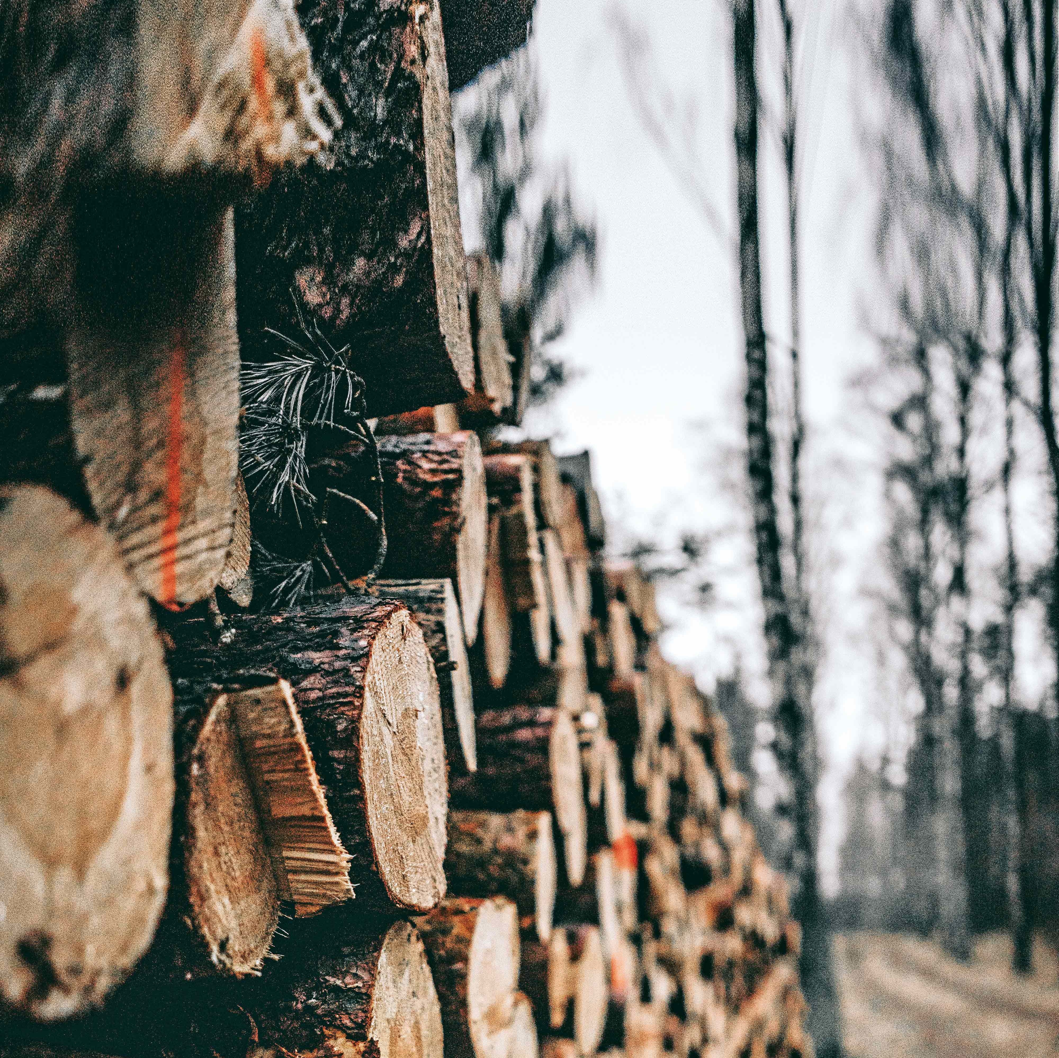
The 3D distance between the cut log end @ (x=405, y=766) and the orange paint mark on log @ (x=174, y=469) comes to 30.1 centimeters.
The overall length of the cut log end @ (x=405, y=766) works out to 21.9 centimeters.
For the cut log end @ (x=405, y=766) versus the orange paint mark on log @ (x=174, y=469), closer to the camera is the orange paint mark on log.
